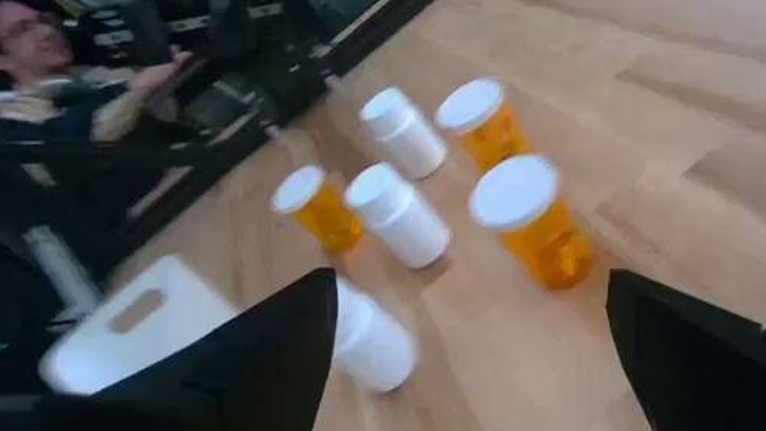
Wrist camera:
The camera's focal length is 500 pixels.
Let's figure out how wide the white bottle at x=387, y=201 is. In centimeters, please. 3.7 cm
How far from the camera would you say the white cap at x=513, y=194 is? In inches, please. 9.6 in
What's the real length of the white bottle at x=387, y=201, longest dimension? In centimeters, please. 7.8 cm
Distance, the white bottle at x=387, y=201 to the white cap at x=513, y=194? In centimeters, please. 9.5 cm
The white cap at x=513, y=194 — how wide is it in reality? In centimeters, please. 4.5 cm
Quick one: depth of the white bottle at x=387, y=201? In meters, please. 0.311 m
